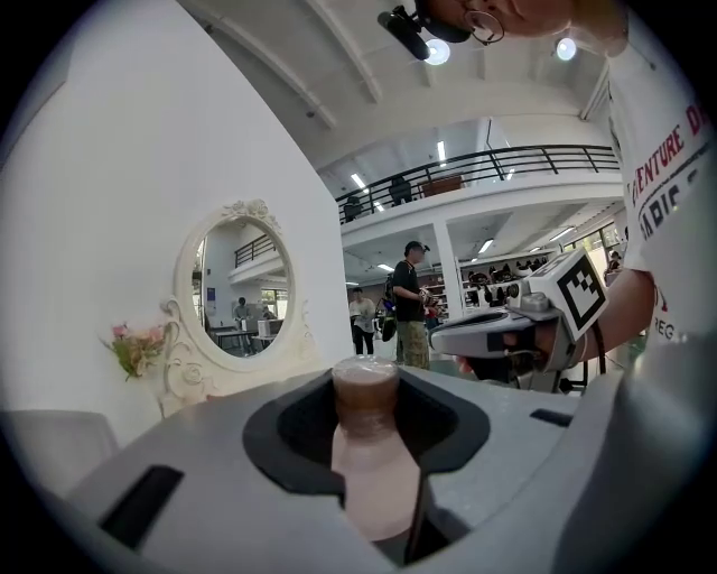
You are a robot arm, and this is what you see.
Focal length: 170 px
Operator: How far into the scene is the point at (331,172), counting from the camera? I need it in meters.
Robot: around 4.5 meters
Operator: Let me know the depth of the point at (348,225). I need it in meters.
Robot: around 3.5 meters
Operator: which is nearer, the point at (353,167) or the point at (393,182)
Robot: the point at (393,182)
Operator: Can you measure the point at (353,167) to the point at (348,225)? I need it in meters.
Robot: around 2.4 meters
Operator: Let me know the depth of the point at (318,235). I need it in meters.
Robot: around 1.1 meters
